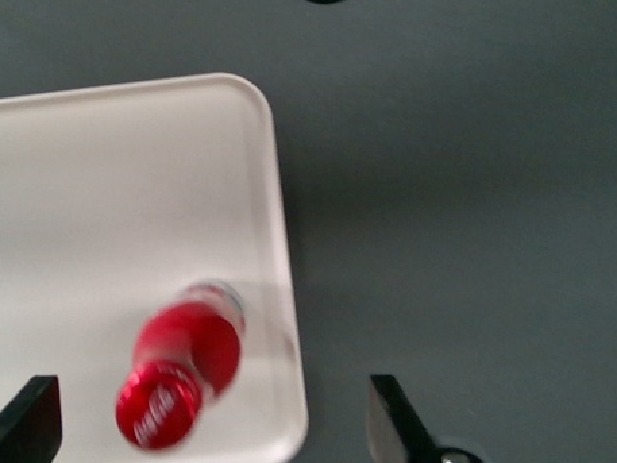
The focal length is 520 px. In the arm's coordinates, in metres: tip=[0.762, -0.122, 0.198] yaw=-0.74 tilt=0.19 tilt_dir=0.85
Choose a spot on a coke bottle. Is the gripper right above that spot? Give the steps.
Coke bottle: at (180, 373)
Going straight down, the gripper lands at: (222, 332)
Gap right in the picture ≈ -0.011 m
Gap up in the picture ≈ -0.002 m
Picture right, in the arm's axes = (cos(yaw), sin(yaw)) = (cos(-0.74), sin(-0.74)) = (0.738, -0.674)
Picture up, in the arm's axes = (-sin(yaw), cos(yaw)) = (0.674, 0.738)
Move = gap right · picture right + gap up · picture up = -0.011 · (0.738, -0.674) + (-0.002) · (0.674, 0.738) = (-0.009, 0.006) m
Target = tip + move = (0.762, -0.122) + (-0.009, 0.006) = (0.753, -0.116) m
Length of the move = √((-0.009)² + 0.006²) = 0.011 m
Lined up (within 0.02 m)? 0.011 < 0.02, so yes
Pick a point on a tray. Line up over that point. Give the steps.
Tray: at (7, 232)
Going straight down, the gripper lands at: (222, 332)
Gap right in the picture ≈ -0.153 m
Gap up in the picture ≈ 0.049 m
Picture right, in the arm's axes = (cos(yaw), sin(yaw)) = (cos(-0.74), sin(-0.74)) = (0.738, -0.674)
Picture up, in the arm's axes = (-sin(yaw), cos(yaw)) = (0.674, 0.738)
Move = gap right · picture right + gap up · picture up = -0.153 · (0.738, -0.674) + 0.049 · (0.674, 0.738) = (-0.080, 0.139) m
Target = tip + move = (0.762, -0.122) + (-0.080, 0.139) = (0.682, 0.017) m
Length of the move = √((-0.080)² + 0.139²) = 0.160 m
Already lined up (within 0.02 m)? 0.160 ≥ 0.02, so no
